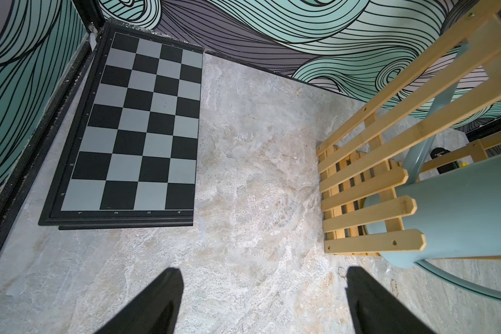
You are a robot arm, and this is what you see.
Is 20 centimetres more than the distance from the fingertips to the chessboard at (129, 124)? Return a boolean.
False
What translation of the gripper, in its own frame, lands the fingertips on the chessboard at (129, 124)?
19.5 centimetres left, 2.1 centimetres up, 20.9 centimetres forward
